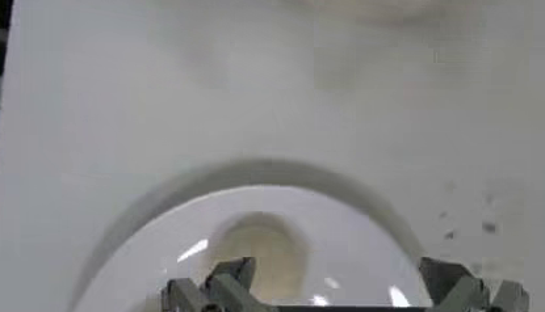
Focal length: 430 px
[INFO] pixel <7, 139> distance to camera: 37.2 cm
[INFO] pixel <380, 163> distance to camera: 39.5 cm
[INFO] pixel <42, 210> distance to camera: 37.0 cm
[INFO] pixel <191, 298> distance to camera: 16.0 cm
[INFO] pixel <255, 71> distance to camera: 39.3 cm
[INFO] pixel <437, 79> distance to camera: 40.6 cm
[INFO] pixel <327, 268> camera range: 37.8 cm
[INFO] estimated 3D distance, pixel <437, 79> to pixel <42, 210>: 36.9 cm
